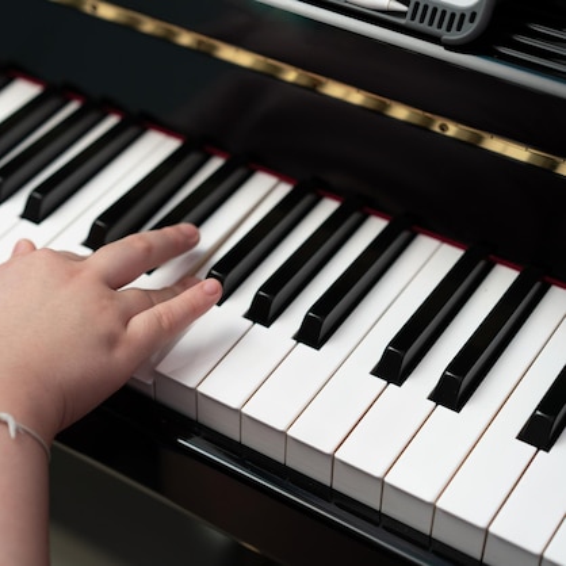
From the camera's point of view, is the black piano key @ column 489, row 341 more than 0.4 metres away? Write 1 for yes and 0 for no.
1

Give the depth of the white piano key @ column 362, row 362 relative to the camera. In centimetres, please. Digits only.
79.0

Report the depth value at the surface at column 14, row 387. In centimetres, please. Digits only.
75.8

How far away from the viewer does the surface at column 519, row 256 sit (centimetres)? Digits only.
83.2

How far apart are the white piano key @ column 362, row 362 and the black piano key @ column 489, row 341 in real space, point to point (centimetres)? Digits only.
5.5

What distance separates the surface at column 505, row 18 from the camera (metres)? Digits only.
0.802

